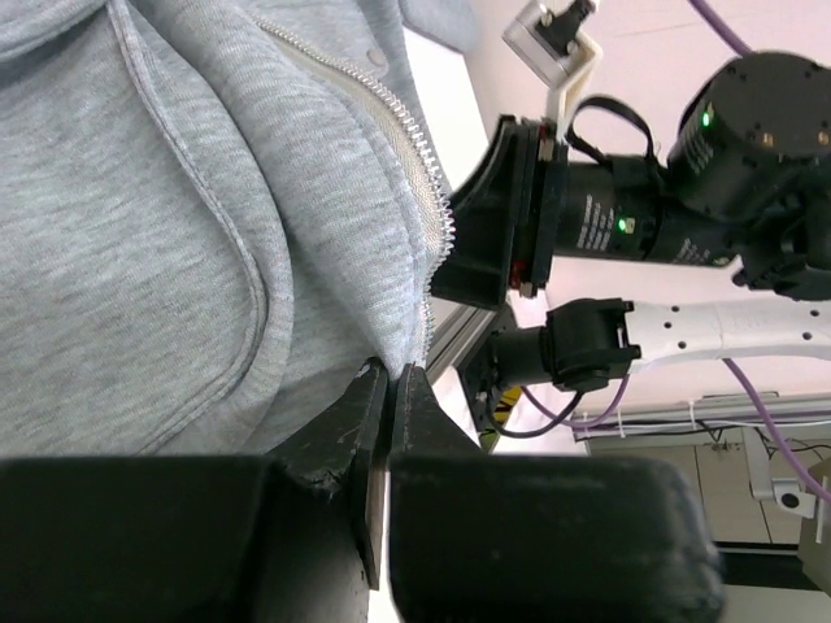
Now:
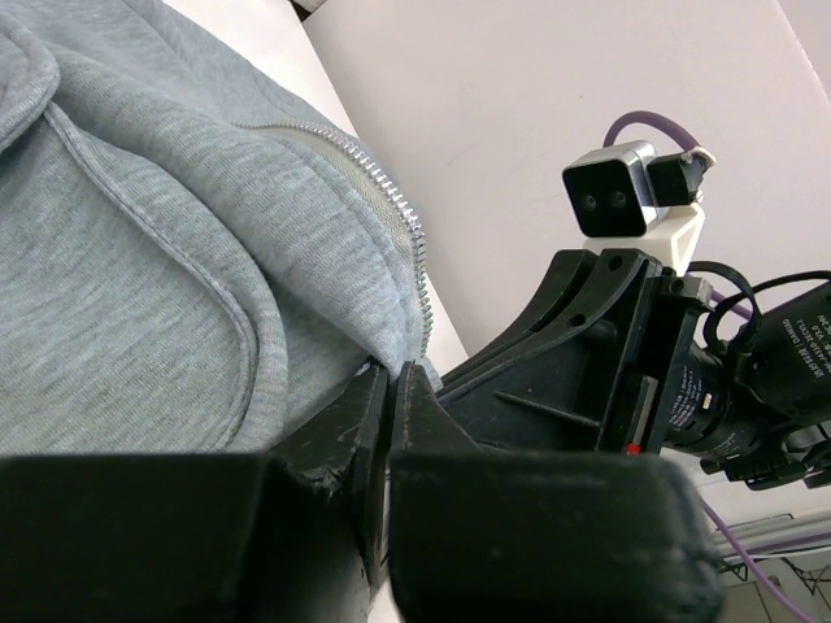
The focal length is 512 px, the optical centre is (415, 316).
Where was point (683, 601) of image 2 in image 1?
on the gripper
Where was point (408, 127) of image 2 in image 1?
out of view
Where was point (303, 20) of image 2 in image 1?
out of view
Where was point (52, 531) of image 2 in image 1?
on the gripper
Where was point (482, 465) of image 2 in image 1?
on the gripper
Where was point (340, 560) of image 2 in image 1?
on the gripper
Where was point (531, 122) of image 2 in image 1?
out of view
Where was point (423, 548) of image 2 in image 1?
on the gripper
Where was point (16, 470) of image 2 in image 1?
on the gripper
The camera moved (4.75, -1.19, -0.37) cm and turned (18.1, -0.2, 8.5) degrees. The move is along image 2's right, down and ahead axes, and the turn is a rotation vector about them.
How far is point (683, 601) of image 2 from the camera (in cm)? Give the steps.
In image 1: it moves with the camera, so can't triangulate
Estimated depth ≈ 2.9 cm
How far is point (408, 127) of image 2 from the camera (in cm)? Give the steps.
In image 1: out of view, so can't triangulate
Estimated depth ≈ 82.4 cm
